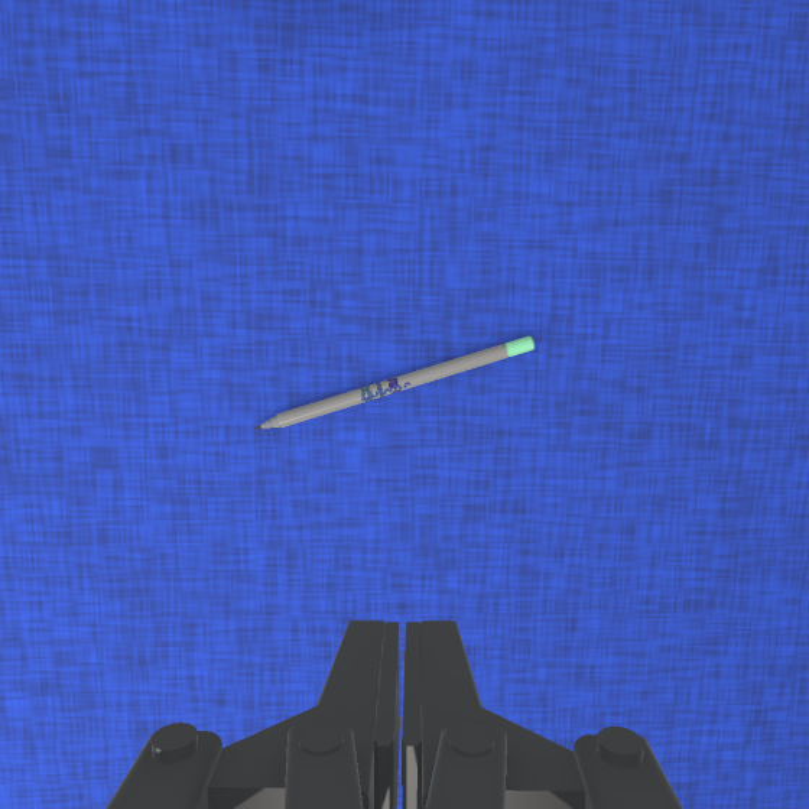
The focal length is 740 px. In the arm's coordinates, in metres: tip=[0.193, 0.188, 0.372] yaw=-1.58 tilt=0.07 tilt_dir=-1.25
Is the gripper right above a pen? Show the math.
Pen: pixel (400, 383)
Where the gripper would land: (375, 394)
Offset right in the picture ≈ 0.013 m
Offset up in the picture ≈ 0.005 m
Picture right, in the arm's axes = (cos(yaw), sin(yaw)) = (cos(-1.58), sin(-1.58)) = (-0.009, -1.000)
Picture up, in the arm's axes = (-sin(yaw), cos(yaw)) = (1.000, -0.009)
Move = offset right × picture right + offset up × picture up = 0.013 × (-0.009, -1.000) + 0.005 × (1.000, -0.009) = (0.005, -0.013) m
Target = tip + move = (0.193, 0.188) + (0.005, -0.013) = (0.198, 0.175) m
Length of the move = √(0.005² + (-0.013)²) = 0.014 m
Lined up (within 0.02 m)? 0.014 < 0.02, so yes
